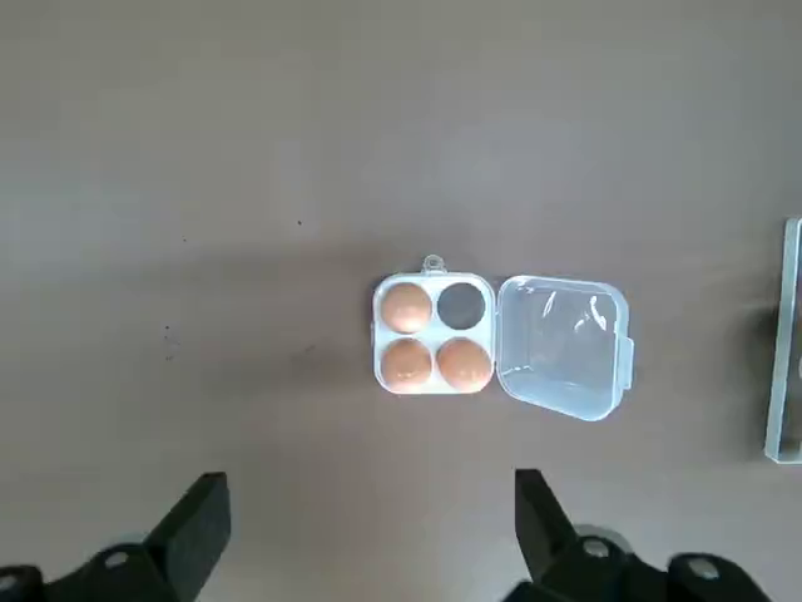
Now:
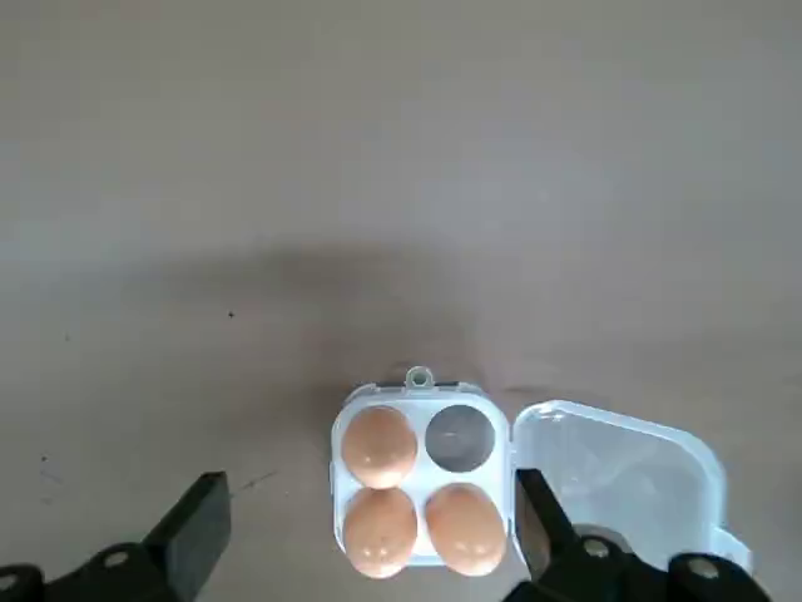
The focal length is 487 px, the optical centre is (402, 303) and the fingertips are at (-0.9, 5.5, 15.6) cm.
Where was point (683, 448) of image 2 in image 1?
[606, 294]
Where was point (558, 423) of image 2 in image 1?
[530, 292]
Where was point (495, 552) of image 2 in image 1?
[485, 376]
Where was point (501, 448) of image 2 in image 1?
[489, 310]
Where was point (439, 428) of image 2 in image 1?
[446, 299]
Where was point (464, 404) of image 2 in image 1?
[464, 282]
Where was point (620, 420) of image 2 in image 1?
[569, 284]
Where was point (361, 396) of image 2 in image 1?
[393, 278]
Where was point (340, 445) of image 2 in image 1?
[379, 309]
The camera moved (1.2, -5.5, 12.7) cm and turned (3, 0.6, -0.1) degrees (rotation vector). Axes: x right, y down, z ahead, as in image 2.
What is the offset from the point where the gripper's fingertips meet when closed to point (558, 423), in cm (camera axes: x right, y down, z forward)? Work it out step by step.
In image 1: (530, 292)
Lens distortion: small
With the camera's turn undone = (530, 292) rotated by (-3, -0.6, 0.1) degrees = (525, 318)
Disparity in y = 318 - 423 = -105 px
Pixels from centre = 318 - 303 = 15 px
Depth = (focal length * move down - pixels from centre * move ahead) / disparity = (487 * (-5.5) - 15 * 12.7) / (-105) = (-2678.5 - 190.5) / (-105) = -2869 / (-105) = 27.3 cm
Right of the camera = (x - centre x) * depth / focal length = (558 - 402) * 27.3 / 487 = 8.7 cm
Down from the camera = (y - centre y) * depth / focal length = (423 - 303) * 27.3 / 487 = 6.7 cm
Offset = (right, down, depth) - fingertips = (8.7, 6.7, 27.3) - (-0.9, 5.5, 15.6) = (9.6, 1.2, 11.7) cm
Is that point where the fingertips would close? no
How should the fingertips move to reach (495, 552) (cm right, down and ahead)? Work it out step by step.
In image 1: (485, 376)
Lens distortion: small
With the camera's turn undone = (485, 376) rotated by (-3, -0.6, 0.1) degrees = (480, 402)
Disparity in y = 402 - 552 = -150 px
Pixels from centre = 402 - 303 = 99 px
Depth = (focal length * move down - pixels from centre * move ahead) / disparity = (487 * (-5.5) - 99 * 12.7) / (-150) = (-2678.5 - 1257.3) / (-150) = -3935.8 / (-150) = 26.2 cm
Right of the camera ≈ 5.1 cm
Down from the camera ≈ 13.5 cm
Offset = (right, down, depth) - fingertips = (5.1, 13.5, 26.2) - (-0.9, 5.5, 15.6) = (6.0, 8.0, 10.6) cm
Is that point where the fingertips would close? no
